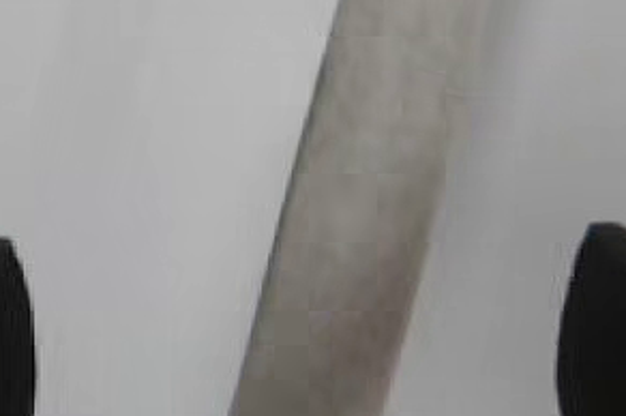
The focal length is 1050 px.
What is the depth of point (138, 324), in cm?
28.5
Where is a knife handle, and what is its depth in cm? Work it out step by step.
Pixel: (384, 142)
Opposite edges: (329, 43), (471, 83)
Apparent size = √((471 − 329)² + (83 − 43)²) = 148 px
Physical size ≈ 1.8 cm
Depth = focal length × physical size ÷ apparent size = 1050 × 1.8 ÷ 148 = 12.8 cm
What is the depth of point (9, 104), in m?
0.271
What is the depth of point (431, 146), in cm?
12.8
